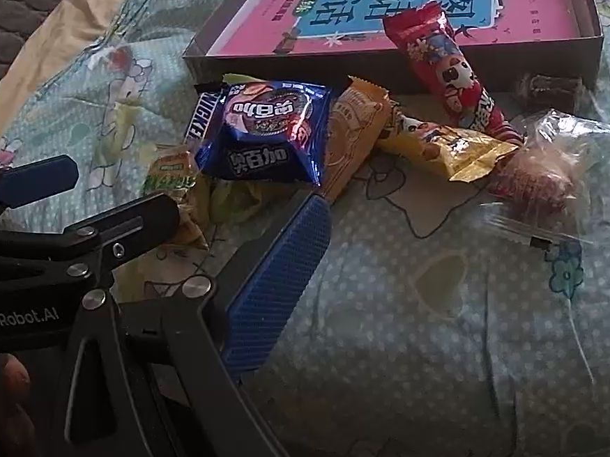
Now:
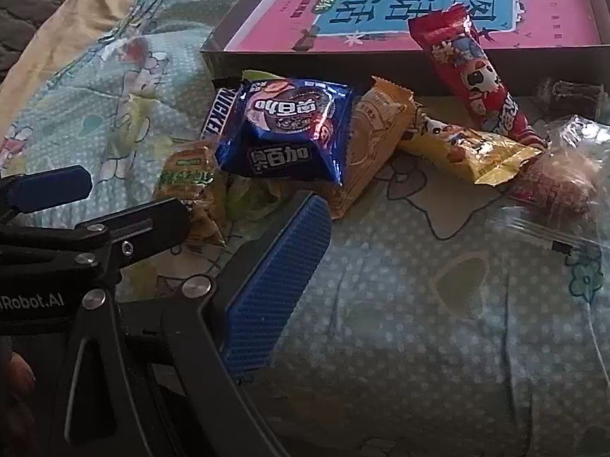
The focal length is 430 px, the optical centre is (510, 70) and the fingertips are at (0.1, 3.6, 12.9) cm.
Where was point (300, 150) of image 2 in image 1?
[277, 151]
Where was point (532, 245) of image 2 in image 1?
[510, 241]
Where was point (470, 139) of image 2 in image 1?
[446, 136]
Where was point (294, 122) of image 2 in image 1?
[272, 124]
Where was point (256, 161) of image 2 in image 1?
[236, 164]
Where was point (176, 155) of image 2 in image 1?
[159, 160]
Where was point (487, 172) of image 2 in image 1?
[462, 168]
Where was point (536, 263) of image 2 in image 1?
[515, 260]
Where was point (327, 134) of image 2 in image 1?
[304, 134]
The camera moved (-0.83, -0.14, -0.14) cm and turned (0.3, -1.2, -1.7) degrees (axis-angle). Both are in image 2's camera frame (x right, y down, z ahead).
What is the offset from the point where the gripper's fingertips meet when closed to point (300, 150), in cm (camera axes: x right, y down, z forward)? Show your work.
Match in image 1: (277, 151)
Lens distortion: too large to triangulate
Estimated depth: about 18.7 cm
Right of the camera: about -10.1 cm
Down from the camera: about 3.9 cm
From the fingertips = (right, down, depth) - fingertips = (-10.1, 3.9, 18.7) - (0.1, 3.6, 12.9) = (-10.2, 0.3, 5.8) cm
Would the fingertips close on that exact spot? no
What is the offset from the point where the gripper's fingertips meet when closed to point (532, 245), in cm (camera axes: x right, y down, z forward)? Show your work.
Match in image 1: (510, 241)
Lens distortion: too large to triangulate
Estimated depth: about 18.9 cm
Right of the camera: about 1.0 cm
Down from the camera: about 8.2 cm
From the fingertips = (right, down, depth) - fingertips = (1.0, 8.2, 18.9) - (0.1, 3.6, 12.9) = (0.9, 4.6, 6.0) cm
Would the fingertips close on that exact spot? no
